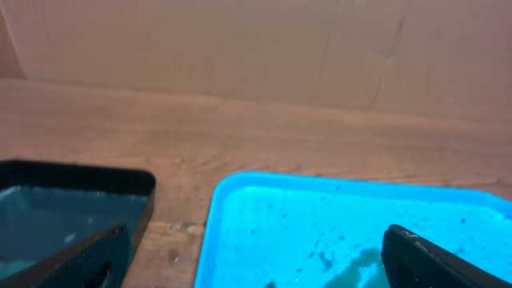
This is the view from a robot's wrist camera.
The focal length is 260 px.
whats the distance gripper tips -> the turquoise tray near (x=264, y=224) About 8.3 in.
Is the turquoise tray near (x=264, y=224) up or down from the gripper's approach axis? Down.
